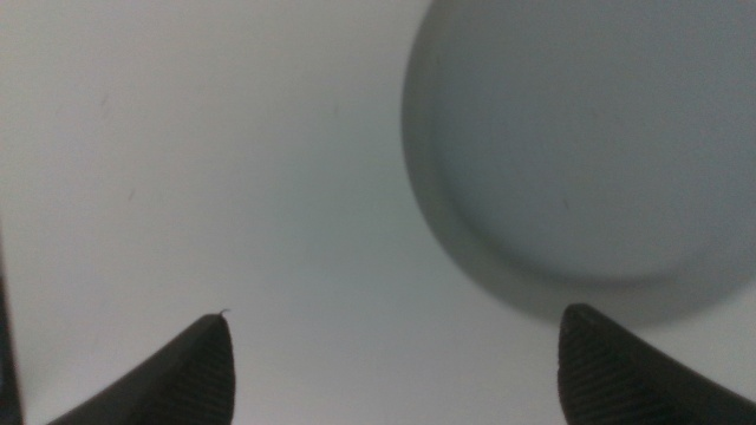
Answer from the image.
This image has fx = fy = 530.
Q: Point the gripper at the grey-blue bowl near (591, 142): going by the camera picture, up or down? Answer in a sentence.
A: To be aimed dead at the grey-blue bowl near (591, 142), I should move in my camera view up.
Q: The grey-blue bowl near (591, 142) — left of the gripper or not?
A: No
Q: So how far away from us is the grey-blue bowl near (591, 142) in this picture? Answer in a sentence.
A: In camera coordinates, the grey-blue bowl near (591, 142) has a depth of 24.4 centimetres.
